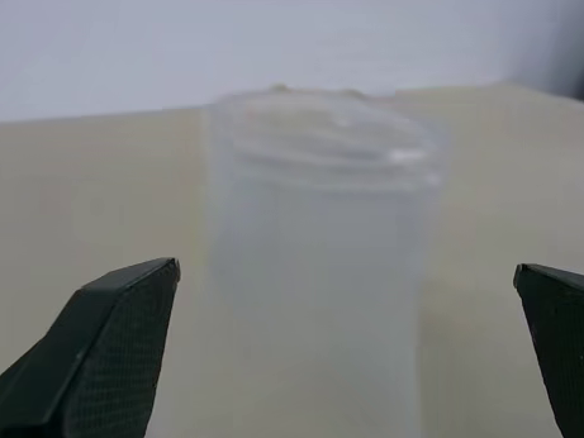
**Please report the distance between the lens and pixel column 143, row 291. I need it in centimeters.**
about 8.2 cm

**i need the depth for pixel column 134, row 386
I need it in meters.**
about 0.076 m

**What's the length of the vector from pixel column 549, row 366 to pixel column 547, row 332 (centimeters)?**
about 0.6 cm

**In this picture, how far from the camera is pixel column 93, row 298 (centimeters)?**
about 7.3 cm

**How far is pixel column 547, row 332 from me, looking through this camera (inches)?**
about 3.4 in

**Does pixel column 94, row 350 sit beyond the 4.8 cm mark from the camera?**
yes

